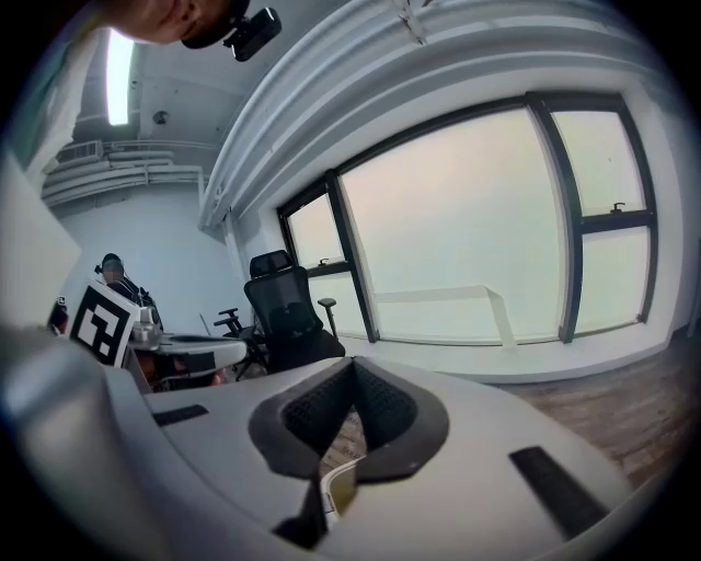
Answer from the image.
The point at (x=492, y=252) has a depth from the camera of 0.95 m.
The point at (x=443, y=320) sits 1.28 m from the camera.
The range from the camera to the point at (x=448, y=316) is 1.24 m.
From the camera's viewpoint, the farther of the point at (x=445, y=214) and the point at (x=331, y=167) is the point at (x=331, y=167).
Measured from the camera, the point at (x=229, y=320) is 1.40 m away.
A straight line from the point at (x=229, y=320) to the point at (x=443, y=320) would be 2.00 m long.
